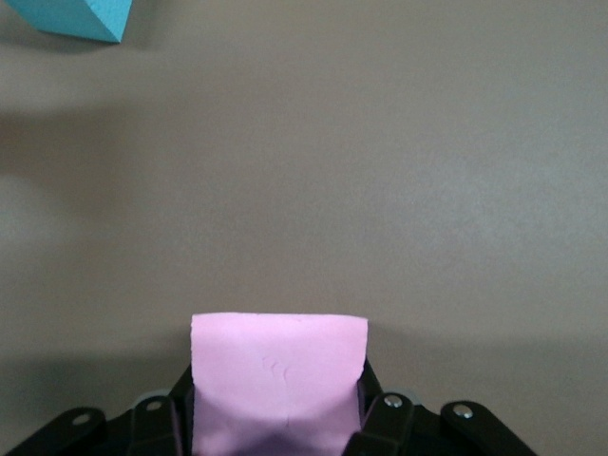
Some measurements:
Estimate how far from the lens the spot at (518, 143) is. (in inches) 9.2 inches
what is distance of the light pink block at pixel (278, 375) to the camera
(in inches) 5.0 inches
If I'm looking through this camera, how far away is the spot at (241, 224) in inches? 9.1 inches
